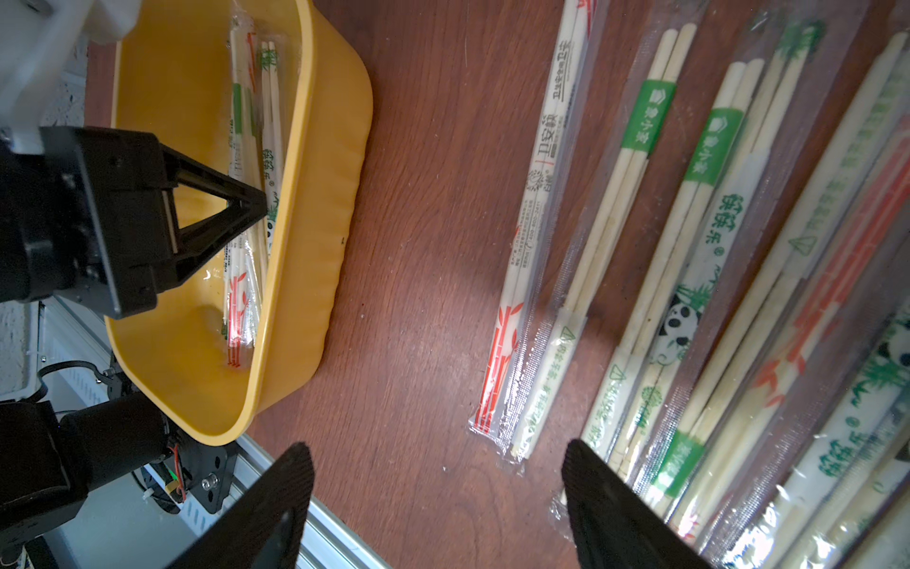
Figure out whether the yellow tray located at (172, 81) lies left or right of the hand.
Answer:
It's left for the yellow tray located at (172, 81).
how far till the fingertips are even with the yellow tray located at (172, 81)
(in millimetres) A rough figure will do.
Answer:
It's 202 mm.
Which way in the onboard image, up or down, gets the tool pointing at the yellow tray located at (172, 81)?
Answer:
Up, toward the yellow tray located at (172, 81).
